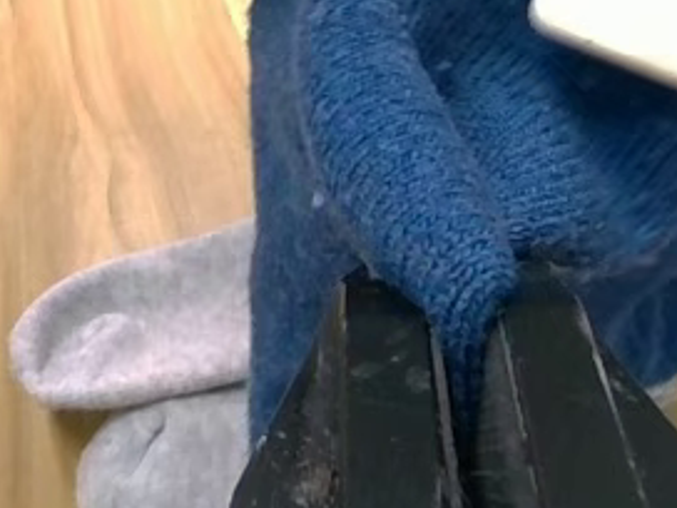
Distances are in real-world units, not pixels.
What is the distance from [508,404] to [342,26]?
0.042 meters

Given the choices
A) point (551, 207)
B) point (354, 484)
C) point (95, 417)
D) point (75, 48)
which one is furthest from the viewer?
point (75, 48)

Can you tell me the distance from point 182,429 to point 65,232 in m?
0.110

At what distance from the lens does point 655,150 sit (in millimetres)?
105

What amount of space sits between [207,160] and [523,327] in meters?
0.336

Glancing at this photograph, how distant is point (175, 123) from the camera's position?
1.373 ft

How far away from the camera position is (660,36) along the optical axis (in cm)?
9.8

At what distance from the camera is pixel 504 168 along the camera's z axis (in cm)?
9.8

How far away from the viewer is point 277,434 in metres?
0.073

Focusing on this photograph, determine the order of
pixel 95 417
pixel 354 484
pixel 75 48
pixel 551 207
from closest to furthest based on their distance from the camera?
pixel 354 484, pixel 551 207, pixel 95 417, pixel 75 48

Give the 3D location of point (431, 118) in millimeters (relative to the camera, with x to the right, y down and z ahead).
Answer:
(9, -13, 89)

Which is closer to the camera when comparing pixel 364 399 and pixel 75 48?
pixel 364 399

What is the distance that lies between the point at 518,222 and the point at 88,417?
0.864 feet

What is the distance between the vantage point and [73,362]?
1.085 feet

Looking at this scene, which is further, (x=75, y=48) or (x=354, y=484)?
(x=75, y=48)

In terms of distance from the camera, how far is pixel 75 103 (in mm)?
434

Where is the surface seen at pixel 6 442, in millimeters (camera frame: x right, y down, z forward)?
(-111, 63, 333)

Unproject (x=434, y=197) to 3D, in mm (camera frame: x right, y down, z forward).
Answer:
(8, -5, 85)

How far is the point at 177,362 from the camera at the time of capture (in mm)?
329

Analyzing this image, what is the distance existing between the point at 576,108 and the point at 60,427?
0.880 feet

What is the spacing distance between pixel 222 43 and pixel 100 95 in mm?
60

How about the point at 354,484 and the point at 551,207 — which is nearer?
the point at 354,484

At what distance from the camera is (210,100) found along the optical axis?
422 mm
